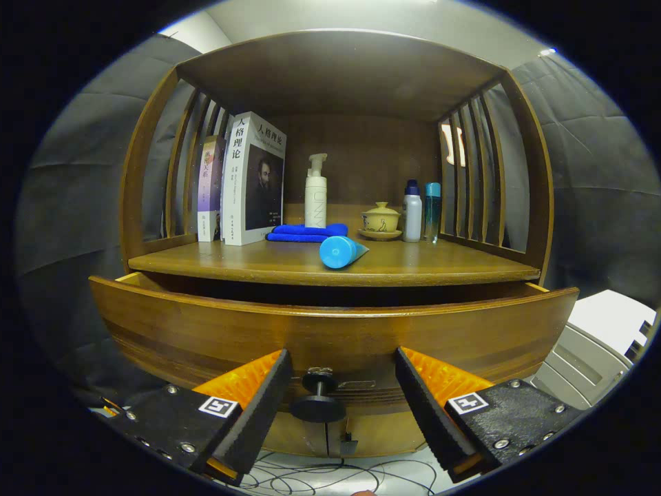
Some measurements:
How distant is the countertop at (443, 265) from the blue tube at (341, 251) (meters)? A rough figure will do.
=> About 0.12 meters.
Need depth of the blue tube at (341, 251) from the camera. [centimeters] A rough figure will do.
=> About 21 centimeters.
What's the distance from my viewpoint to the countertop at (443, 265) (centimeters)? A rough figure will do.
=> About 23 centimeters.
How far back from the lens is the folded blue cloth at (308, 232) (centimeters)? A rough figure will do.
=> About 39 centimeters.
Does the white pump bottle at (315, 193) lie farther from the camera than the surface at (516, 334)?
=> Yes.
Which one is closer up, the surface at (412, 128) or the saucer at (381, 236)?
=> The saucer at (381, 236).
